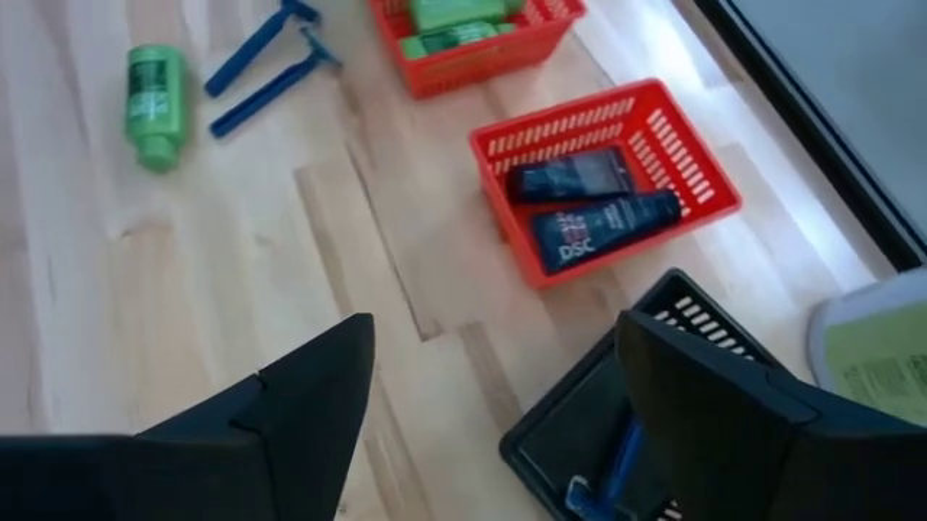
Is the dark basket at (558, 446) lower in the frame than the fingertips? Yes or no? yes
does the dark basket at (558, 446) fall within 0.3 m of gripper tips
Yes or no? yes
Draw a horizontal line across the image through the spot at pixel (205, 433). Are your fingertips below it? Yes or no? no
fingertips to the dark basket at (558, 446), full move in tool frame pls right: 0.049 m, then down: 0.155 m, then forward: 0.135 m
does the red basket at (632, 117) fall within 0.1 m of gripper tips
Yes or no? no
